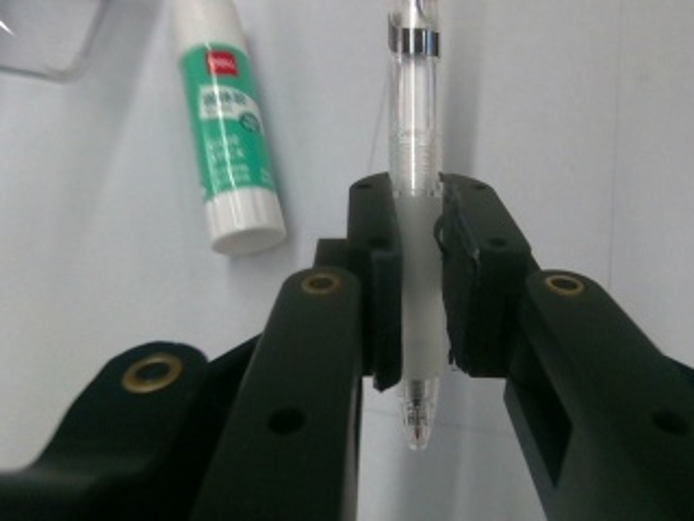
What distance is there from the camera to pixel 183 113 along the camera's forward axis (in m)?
0.191

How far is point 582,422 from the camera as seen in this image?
5.8cm

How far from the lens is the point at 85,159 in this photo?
189 mm

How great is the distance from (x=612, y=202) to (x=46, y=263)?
0.687ft

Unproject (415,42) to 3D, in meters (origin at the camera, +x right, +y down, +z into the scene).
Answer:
(0.014, -0.045, 0.096)

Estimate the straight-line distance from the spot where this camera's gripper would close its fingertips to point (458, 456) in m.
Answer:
0.084

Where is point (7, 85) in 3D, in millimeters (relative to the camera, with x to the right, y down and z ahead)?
(-137, -71, 201)

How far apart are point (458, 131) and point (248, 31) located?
9.7 centimetres

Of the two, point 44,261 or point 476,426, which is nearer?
point 476,426

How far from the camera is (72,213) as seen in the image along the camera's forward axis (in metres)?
0.184

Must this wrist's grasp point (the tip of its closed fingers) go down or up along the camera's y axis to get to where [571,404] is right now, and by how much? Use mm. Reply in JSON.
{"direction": "down", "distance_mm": 24}

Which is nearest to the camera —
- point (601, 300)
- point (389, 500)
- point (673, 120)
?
point (601, 300)

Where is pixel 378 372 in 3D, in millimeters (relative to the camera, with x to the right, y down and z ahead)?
(6, 21, 87)

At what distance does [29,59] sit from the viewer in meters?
0.202

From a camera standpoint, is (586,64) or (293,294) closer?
(293,294)

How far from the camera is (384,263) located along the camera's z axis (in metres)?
0.083

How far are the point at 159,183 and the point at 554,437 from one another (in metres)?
0.164

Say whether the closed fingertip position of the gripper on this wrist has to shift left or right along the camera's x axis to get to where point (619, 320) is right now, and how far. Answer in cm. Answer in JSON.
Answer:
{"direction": "right", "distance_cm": 2.8}

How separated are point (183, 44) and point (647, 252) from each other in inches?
7.17

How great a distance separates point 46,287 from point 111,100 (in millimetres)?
77

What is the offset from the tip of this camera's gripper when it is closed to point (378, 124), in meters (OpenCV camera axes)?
(-0.001, -0.048, 0.076)

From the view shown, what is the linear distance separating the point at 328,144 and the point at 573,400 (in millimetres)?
142

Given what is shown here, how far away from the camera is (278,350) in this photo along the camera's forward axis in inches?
2.62

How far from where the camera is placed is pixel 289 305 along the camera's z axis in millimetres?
76

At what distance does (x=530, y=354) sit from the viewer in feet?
0.255

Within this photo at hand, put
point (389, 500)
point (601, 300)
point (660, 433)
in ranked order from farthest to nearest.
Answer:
point (389, 500)
point (601, 300)
point (660, 433)

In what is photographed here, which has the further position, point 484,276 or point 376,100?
point 376,100
